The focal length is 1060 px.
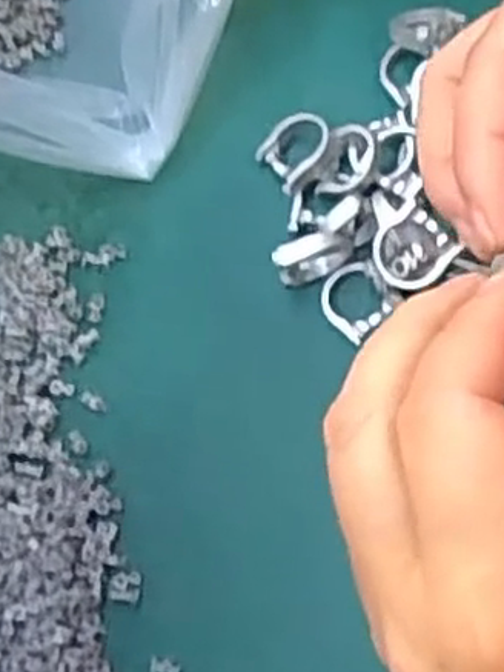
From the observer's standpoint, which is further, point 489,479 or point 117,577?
point 117,577

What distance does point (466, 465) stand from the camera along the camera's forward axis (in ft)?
0.601

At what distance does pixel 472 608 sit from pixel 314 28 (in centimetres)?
24.0

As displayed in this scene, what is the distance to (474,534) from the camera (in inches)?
7.07

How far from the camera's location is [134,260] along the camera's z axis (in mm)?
351

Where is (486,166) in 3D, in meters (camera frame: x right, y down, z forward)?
(0.051, -0.037, 0.225)

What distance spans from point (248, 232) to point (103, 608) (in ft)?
0.408

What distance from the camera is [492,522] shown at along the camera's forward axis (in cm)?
17.9

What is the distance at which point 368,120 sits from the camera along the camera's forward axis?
34.7 centimetres

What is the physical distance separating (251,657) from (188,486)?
0.177 feet

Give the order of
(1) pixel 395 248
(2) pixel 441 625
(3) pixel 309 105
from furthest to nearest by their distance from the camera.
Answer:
(3) pixel 309 105
(1) pixel 395 248
(2) pixel 441 625

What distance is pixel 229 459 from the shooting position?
33.2 centimetres

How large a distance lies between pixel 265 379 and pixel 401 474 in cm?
14.8

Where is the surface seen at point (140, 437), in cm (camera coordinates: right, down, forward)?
(-3.4, 3.1, 33.4)

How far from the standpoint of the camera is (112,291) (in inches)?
13.73

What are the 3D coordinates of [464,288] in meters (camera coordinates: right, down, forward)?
(0.044, -0.010, 0.216)

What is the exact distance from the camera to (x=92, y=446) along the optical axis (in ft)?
1.091

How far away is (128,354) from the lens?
1.124 feet

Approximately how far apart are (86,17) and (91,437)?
153mm

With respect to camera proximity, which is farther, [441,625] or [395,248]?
[395,248]

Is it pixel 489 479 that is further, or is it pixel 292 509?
pixel 292 509

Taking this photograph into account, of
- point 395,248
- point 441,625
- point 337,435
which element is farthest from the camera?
point 395,248

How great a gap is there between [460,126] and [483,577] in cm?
10.0
